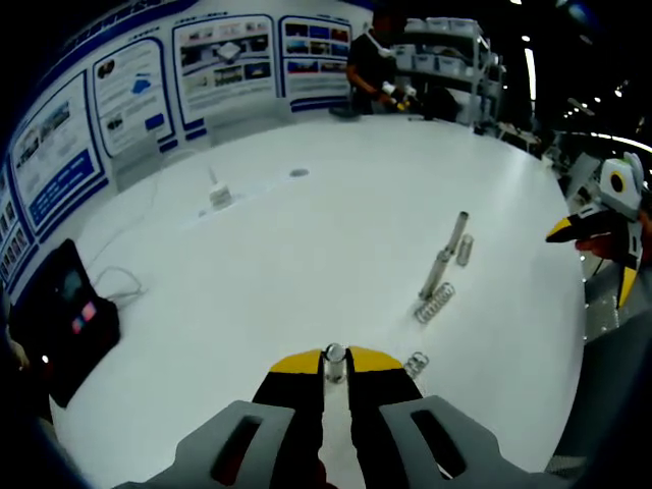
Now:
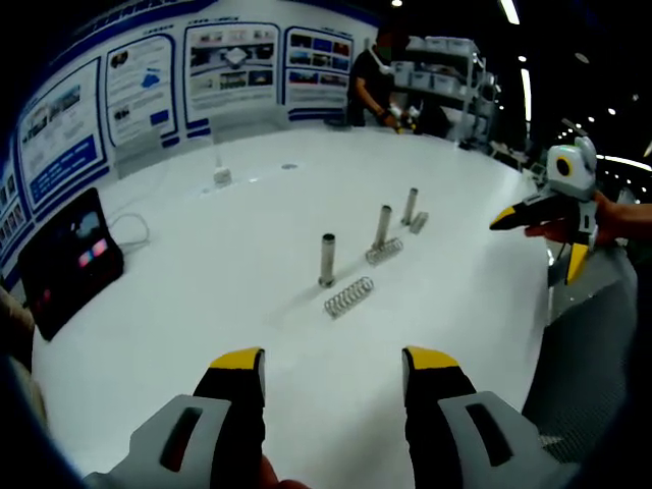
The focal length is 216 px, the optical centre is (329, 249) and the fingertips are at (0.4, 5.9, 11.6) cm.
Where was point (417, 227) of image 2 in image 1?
[464, 257]
